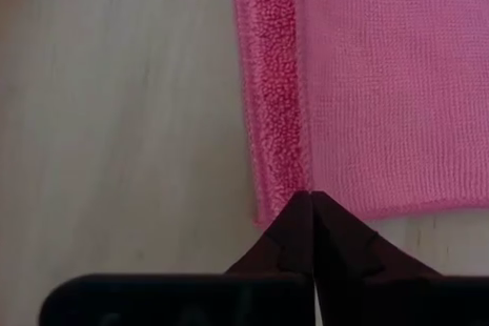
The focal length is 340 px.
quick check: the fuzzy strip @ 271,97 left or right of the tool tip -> left
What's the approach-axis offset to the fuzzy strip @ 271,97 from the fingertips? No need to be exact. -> 0.02 meters
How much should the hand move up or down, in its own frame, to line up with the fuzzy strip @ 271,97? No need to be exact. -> up 0.03 meters
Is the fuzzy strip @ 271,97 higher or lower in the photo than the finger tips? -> higher
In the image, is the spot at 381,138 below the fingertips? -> no
